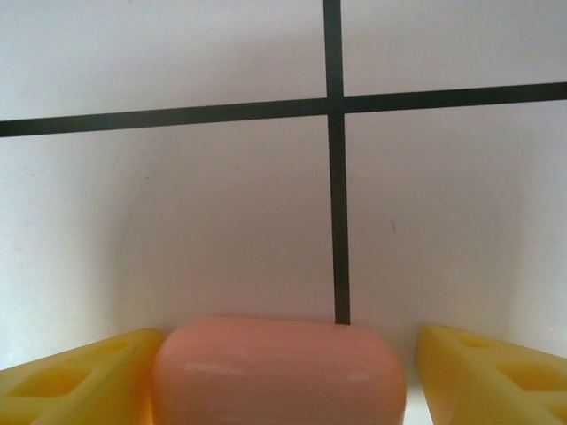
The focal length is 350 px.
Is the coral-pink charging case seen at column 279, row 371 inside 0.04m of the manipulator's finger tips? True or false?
True
